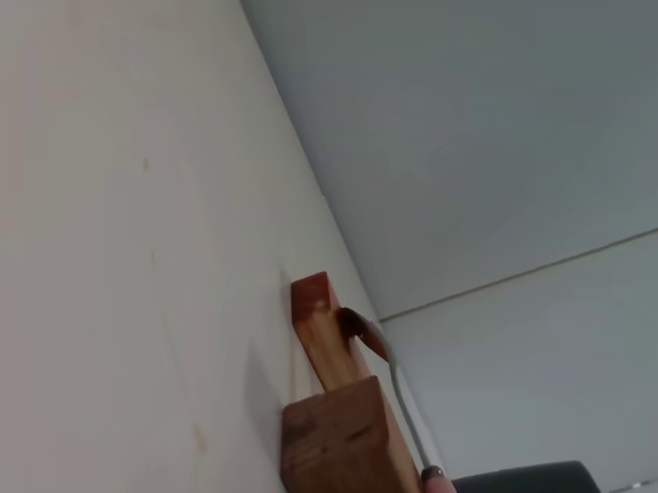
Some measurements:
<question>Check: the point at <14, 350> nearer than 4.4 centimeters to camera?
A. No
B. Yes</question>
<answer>A</answer>
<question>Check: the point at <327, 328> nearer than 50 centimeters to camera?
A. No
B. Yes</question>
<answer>B</answer>
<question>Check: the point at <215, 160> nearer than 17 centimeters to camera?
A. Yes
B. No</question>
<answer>B</answer>
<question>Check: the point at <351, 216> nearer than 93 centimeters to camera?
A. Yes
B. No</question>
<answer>A</answer>
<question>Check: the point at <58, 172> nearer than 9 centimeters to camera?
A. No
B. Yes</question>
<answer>A</answer>
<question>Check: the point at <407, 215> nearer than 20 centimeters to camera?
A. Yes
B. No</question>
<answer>B</answer>
